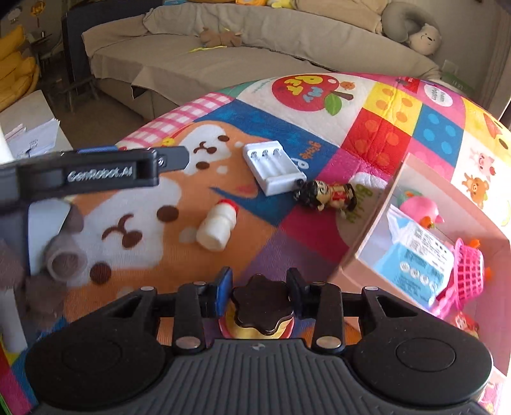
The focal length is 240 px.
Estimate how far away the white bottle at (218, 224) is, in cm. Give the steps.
Actual size ≈ 2.4 cm
Opposite edges: (205, 218), (231, 230)
Size in pixels = √((231 - 205)² + (230 - 218)²) = 29 px
Distance = focal length · actual size / size in pixels = 240 · 2.4 / 29 = 19.9 cm
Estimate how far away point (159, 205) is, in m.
0.226
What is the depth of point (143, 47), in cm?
110.9
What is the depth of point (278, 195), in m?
0.259
